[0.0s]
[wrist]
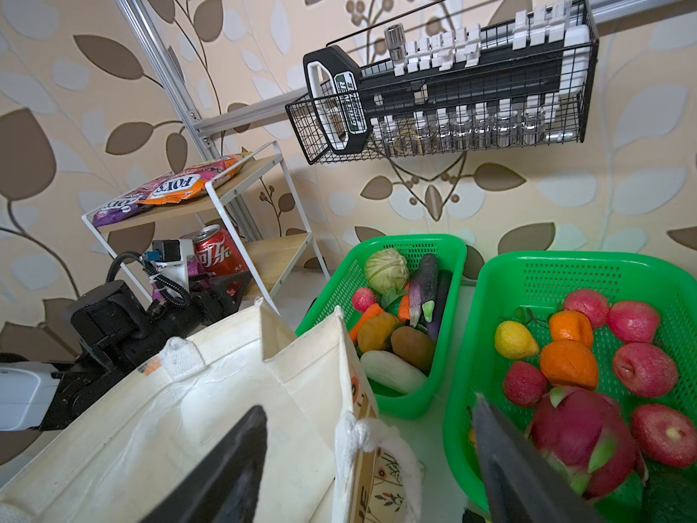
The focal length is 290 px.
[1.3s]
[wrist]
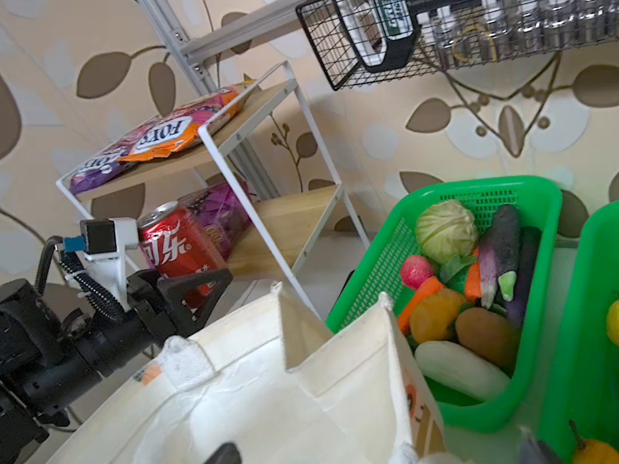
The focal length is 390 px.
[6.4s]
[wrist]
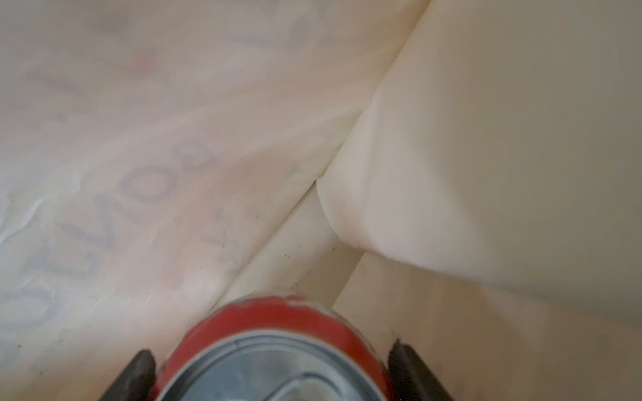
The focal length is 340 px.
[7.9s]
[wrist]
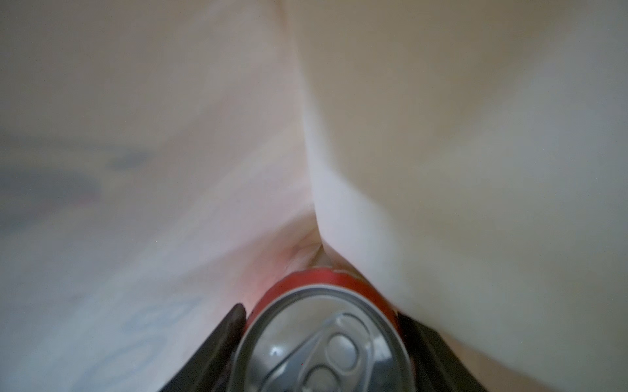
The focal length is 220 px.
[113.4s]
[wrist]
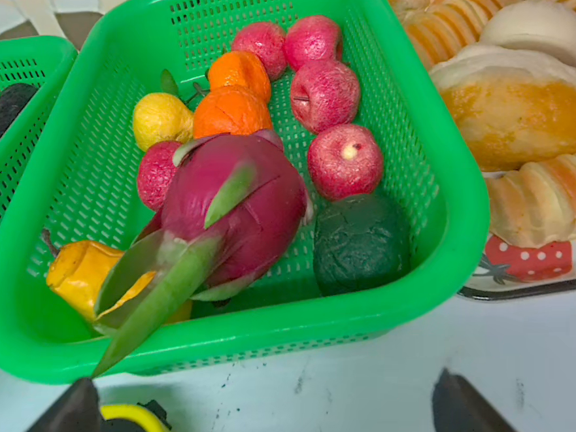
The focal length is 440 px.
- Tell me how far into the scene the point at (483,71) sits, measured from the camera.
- around 308 millimeters
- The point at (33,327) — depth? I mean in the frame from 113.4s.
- around 227 millimeters
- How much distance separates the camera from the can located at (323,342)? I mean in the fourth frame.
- around 68 millimeters
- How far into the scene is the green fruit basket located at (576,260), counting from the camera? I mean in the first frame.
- around 441 millimeters
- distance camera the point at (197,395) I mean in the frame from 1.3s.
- around 316 millimeters
